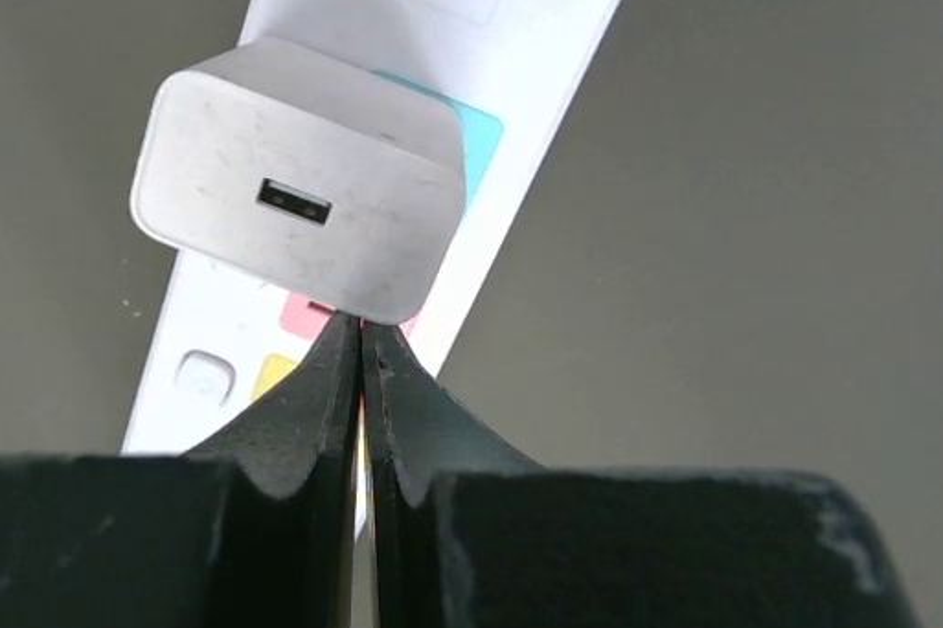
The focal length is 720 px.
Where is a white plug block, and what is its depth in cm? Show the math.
Position in the image: (296, 168)
Opposite edges: (153, 113), (455, 231)
Size in pixels = sqrt((455 - 153)**2 + (231 - 113)**2) = 324 px
Actual size ~ 5.4 cm
Depth = focal length * actual size / size in pixels = 720 * 5.4 / 324 = 12.0 cm
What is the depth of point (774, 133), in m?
0.19
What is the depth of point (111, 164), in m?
0.22
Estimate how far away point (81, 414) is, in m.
0.26
